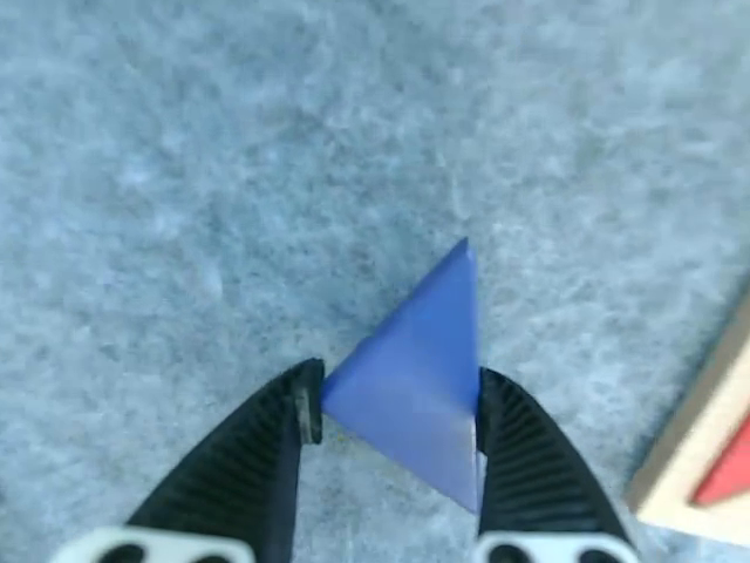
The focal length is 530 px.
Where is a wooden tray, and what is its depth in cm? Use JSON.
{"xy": [690, 470], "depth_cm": 13.5}
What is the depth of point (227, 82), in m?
0.106
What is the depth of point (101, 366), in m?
0.133
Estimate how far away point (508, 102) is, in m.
0.107
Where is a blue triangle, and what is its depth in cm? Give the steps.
Position in the image: (416, 370)
Opposite edges: (327, 377), (478, 375)
Size in the image = sqrt((478 - 327)**2 + (377 - 375)**2) = 151 px
Physical size ~ 3.3 cm
Depth = focal length * physical size / size in the image = 530 * 3.3 / 151 = 11.6 cm
